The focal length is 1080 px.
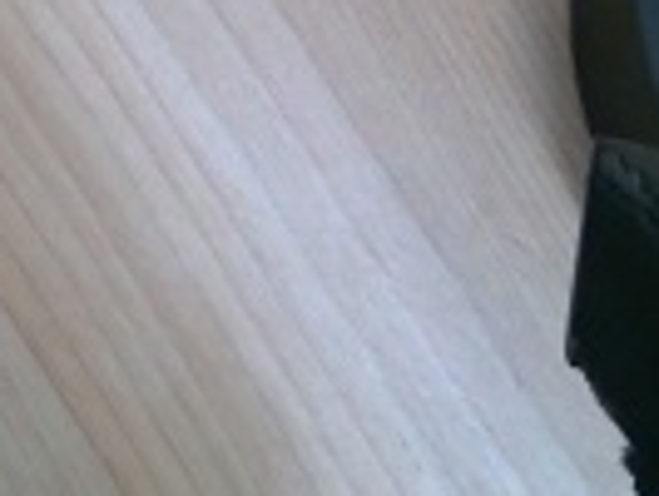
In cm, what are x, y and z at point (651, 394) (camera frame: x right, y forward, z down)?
(2.5, 9.0, 1.1)

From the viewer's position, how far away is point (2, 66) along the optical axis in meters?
0.202

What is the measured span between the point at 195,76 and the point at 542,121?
0.069 m

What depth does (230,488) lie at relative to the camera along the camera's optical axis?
19.9 centimetres

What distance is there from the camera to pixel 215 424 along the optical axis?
0.200 metres

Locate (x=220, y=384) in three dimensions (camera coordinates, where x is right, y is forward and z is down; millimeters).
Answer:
(-21, 201, 25)

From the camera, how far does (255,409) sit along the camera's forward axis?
0.202 m

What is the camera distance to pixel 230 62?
0.687 feet

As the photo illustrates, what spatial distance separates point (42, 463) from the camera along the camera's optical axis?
194mm

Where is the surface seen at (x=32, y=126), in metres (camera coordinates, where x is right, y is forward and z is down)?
(-0.057, 0.201, -0.023)

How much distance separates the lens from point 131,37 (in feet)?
0.678

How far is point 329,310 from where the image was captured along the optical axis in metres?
0.206

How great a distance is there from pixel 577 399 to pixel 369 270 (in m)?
0.045

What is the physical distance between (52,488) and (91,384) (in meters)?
0.020

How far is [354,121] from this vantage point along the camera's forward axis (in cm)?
21.2

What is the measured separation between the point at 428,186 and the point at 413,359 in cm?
3.3

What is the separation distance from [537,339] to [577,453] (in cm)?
2.2
